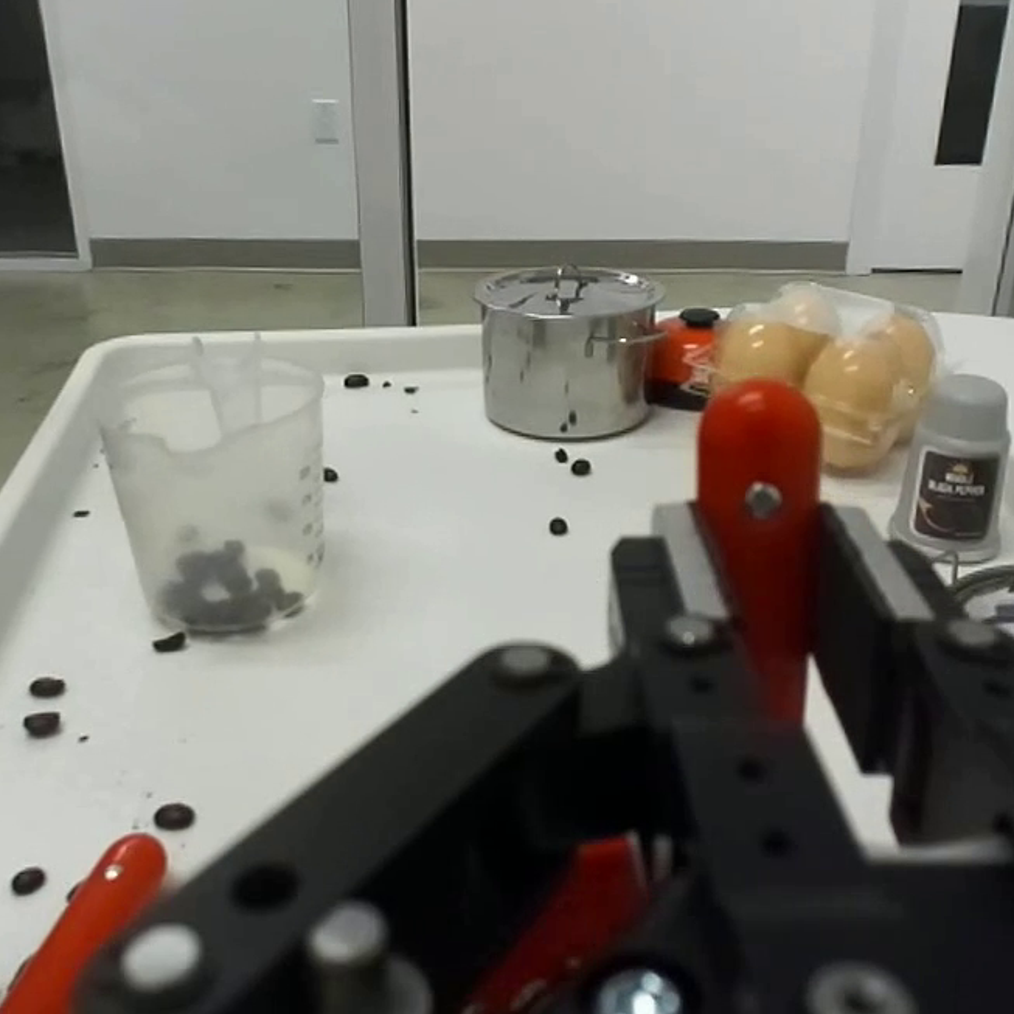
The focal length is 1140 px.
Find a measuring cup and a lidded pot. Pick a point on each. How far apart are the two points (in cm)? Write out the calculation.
Measuring cup: at (205, 491), depth: about 38.2 cm
Lidded pot: at (567, 368), depth: about 55.1 cm
Offset in the image plane: about 13.6 cm
Depth offset = 55.1 - 38.2 = 16.9 cm
Straight-line distance = sqrt(offset in the image plane^2 + depth offset^2) = sqrt(13.6^2 + 16.9^2) = 21.7 cm
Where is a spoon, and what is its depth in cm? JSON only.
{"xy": [758, 446], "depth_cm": 16.3}
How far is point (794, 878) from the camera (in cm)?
8.6
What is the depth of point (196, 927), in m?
0.09
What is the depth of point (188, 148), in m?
2.94
